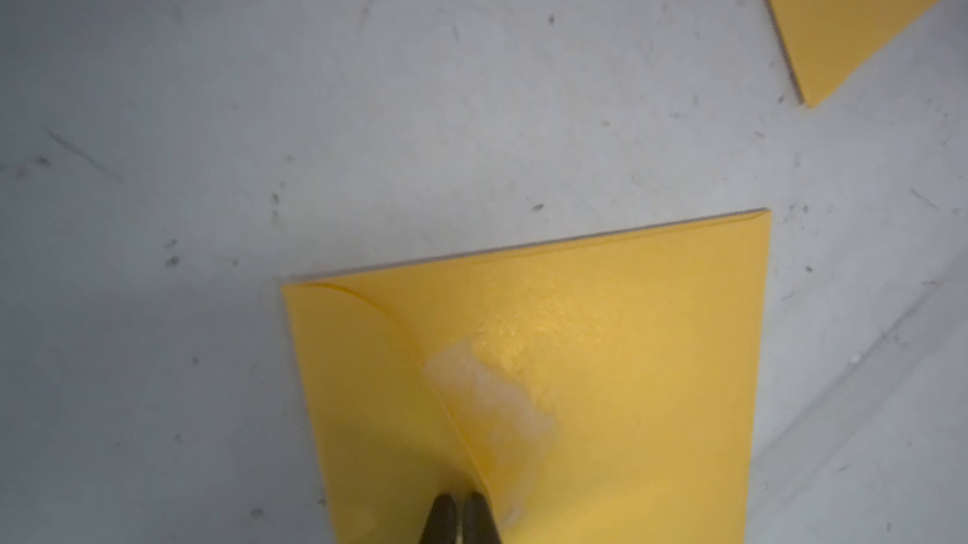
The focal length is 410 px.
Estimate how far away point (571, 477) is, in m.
0.10
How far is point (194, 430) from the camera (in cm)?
7.6
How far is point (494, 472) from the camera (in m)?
0.09
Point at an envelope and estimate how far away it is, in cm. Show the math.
Location: (618, 430)
Edge pixels: (325, 486), (753, 420)
Size in pixels = √((753 - 325)² + (486 - 420)²) = 433 px
Physical size ≈ 10.1 cm
Distance from the camera = focal length · physical size / size in pixels = 410 · 10.1 / 433 = 9.6 cm
